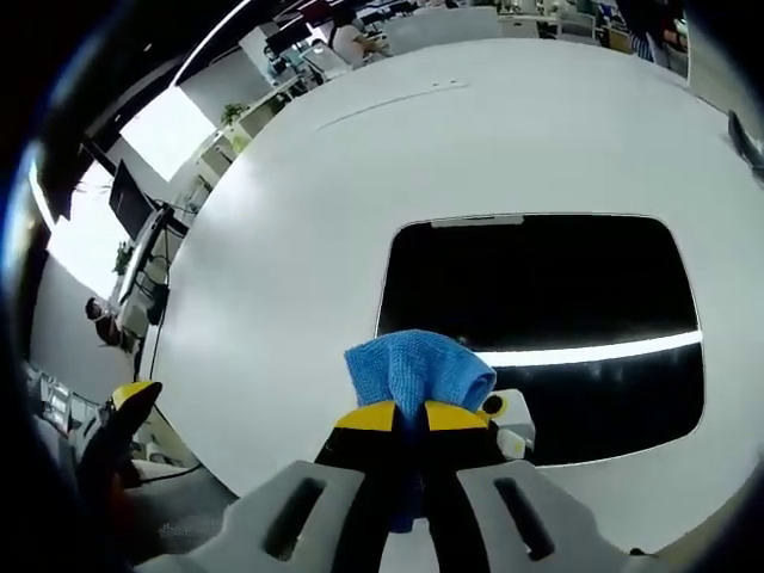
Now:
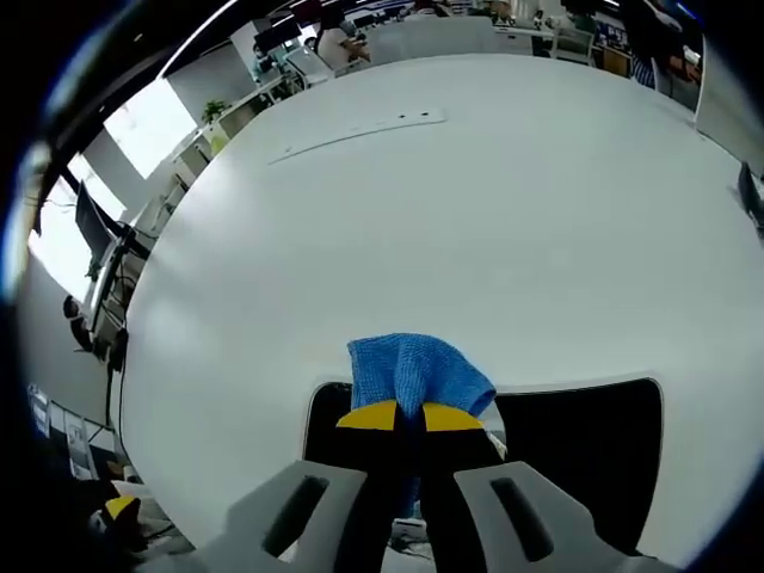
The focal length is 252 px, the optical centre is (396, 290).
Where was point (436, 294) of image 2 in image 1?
[472, 169]
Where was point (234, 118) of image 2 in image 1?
[254, 118]
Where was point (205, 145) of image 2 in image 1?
[227, 145]
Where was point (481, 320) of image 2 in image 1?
[506, 178]
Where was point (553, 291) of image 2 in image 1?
[554, 164]
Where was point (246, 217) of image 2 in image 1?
[304, 161]
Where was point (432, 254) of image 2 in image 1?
[465, 151]
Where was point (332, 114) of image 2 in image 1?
[365, 90]
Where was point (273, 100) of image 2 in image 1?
[292, 98]
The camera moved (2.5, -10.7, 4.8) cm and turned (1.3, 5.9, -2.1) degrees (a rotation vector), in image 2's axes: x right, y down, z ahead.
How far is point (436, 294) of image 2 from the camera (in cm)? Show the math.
Match in image 1: (472, 169)
Lens distortion: too large to triangulate
Depth by eye ≈ 16.5 cm
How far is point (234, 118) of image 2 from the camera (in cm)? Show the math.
Match in image 1: (254, 118)
Lens distortion: too large to triangulate
Depth by eye ≈ 263.6 cm
